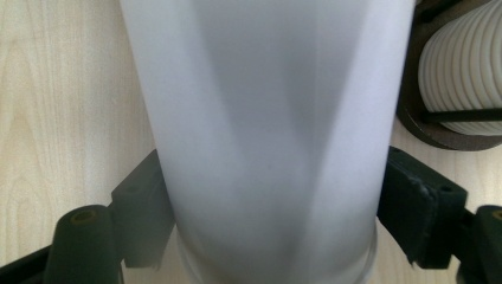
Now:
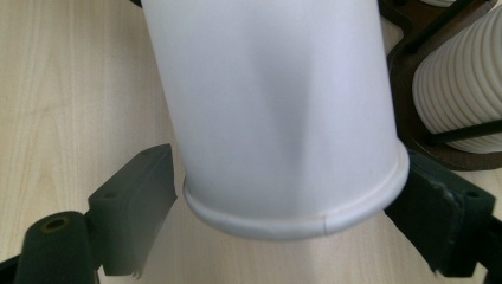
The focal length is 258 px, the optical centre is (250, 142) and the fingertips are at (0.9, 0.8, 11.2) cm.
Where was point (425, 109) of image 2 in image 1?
[428, 86]
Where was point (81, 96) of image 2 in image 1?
[55, 30]
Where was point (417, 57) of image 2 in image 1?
[431, 26]
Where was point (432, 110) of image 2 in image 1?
[435, 88]
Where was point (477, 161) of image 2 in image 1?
[464, 142]
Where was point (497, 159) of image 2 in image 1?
[482, 141]
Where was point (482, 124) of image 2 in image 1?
[482, 110]
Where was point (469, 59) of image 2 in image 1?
[489, 39]
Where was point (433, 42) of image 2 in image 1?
[453, 11]
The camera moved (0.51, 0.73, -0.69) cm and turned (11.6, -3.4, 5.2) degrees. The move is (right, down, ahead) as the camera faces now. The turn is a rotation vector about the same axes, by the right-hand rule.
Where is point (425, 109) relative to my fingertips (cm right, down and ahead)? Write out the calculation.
Match in image 1: (428, 86)
Lens distortion: small
With the camera's turn undone = (428, 86) rotated by (-11.6, 3.4, -5.2) degrees = (442, 121)
Parallax in x = 442 - 425 = 17 px
Pixels from centre = 442 - 250 = 192 px
Depth = (focal length × move right - pixels from centre × move ahead) / parallax = (258 × 0.51 - 192 × (-0.69)) / 17 = (131.58 - (-132.48)) / 17 = 264.06 / 17 = 15.5 cm
Right of the camera ≈ 10.7 cm
Down from the camera ≈ -2.0 cm
From the fingertips = (right, down, depth) - fingertips = (10.7, -2.0, 15.5) - (0.9, 0.8, 11.2) = (9.8, -2.8, 4.3) cm
Between the fingers? no
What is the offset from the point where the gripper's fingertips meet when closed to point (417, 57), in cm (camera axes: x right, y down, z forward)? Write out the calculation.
Match in image 1: (431, 26)
Lens distortion: small
With the camera's turn undone = (431, 26) rotated by (-11.6, 3.4, -5.2) degrees = (431, 65)
Parallax in x = 431 - 417 = 14 px
Pixels from centre = 431 - 250 = 181 px
Depth = (focal length × move right - pixels from centre × move ahead) / parallax = (258 × 0.51 - 181 × (-0.69)) / 14 = (131.58 - (-124.89)) / 14 = 256.47 / 14 = 18.3 cm
Right of the camera ≈ 12.0 cm
Down from the camera ≈ -6.1 cm
From the fingertips = (right, down, depth) - fingertips = (12.0, -6.1, 18.3) - (0.9, 0.8, 11.2) = (11.1, -6.9, 7.1) cm
Between the fingers? no
